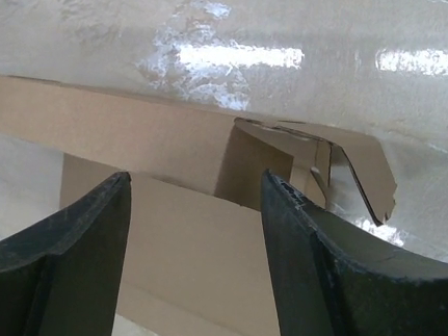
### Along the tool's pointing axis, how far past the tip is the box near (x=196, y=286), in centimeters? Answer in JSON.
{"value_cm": 2.7}

